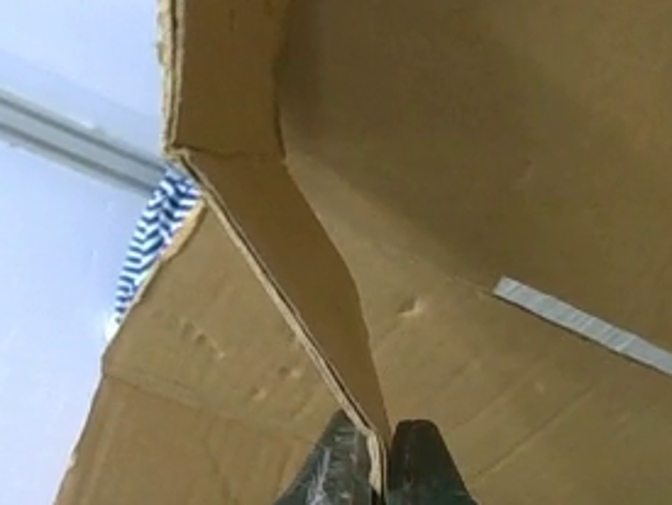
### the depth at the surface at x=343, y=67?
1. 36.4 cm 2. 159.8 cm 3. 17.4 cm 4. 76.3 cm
3

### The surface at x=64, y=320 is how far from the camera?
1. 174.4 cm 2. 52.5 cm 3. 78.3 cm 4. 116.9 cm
3

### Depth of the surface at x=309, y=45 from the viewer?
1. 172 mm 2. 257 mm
1

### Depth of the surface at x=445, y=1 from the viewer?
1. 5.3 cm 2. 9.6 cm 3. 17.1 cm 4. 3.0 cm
3

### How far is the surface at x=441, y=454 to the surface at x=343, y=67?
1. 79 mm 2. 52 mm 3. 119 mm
1

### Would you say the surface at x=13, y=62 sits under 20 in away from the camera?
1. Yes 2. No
2

